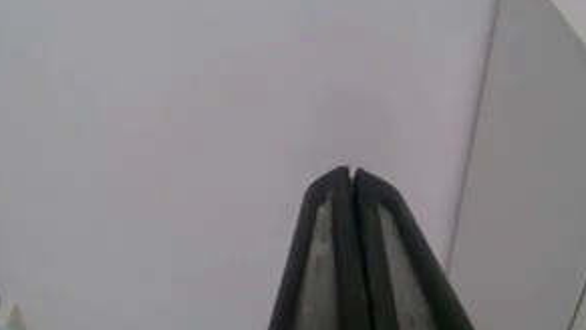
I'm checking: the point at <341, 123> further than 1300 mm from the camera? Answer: Nope.
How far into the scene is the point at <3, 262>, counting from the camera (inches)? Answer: ~33 in.
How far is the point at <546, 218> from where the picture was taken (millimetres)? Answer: ~488 mm.
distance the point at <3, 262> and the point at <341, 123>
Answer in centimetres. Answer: ~47 cm.
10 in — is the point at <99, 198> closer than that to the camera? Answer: Nope.
